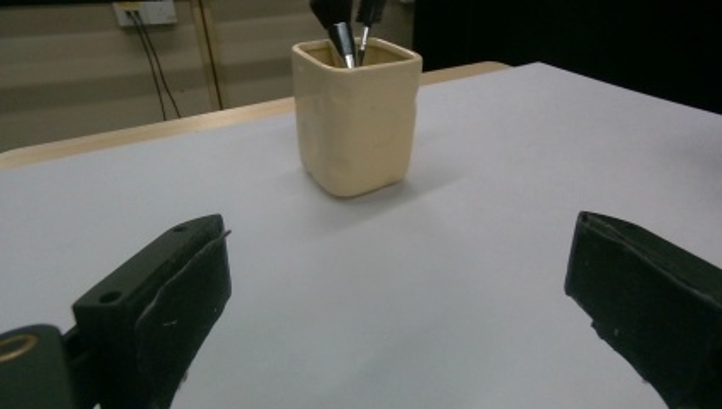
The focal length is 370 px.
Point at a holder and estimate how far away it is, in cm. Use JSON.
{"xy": [358, 116], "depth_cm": 26.3}
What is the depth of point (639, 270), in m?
0.072
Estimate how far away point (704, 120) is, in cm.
47.4
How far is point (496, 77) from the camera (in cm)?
59.2
